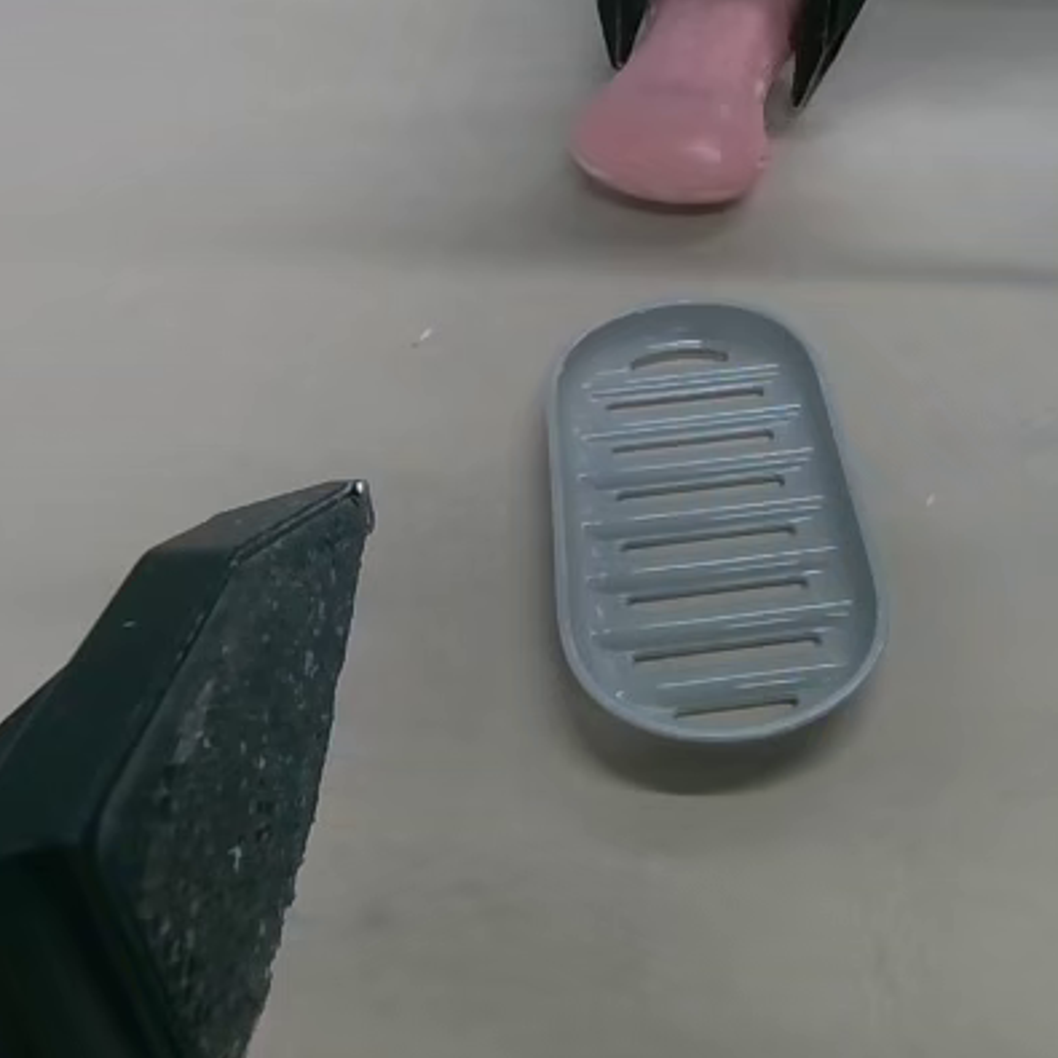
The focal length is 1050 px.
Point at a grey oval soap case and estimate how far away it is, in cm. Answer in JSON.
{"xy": [721, 620], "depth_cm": 18.3}
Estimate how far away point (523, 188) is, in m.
0.265
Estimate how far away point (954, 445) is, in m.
0.208
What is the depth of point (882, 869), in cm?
15.6
